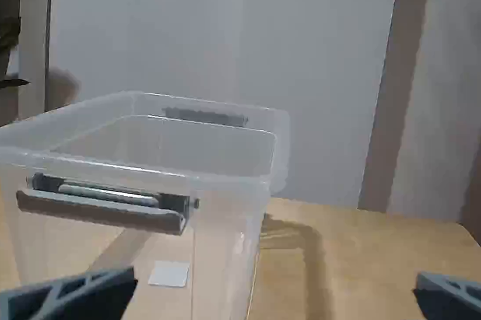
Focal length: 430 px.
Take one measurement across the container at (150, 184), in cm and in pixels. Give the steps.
True span ≈ 16.5 cm
Edge pixels: (6, 209), (257, 241)
Span in pixels = √((257 − 6)² + (241 − 209)²) = 253 px
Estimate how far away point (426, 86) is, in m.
1.648
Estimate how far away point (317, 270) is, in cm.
48.1
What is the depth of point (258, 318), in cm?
38.6
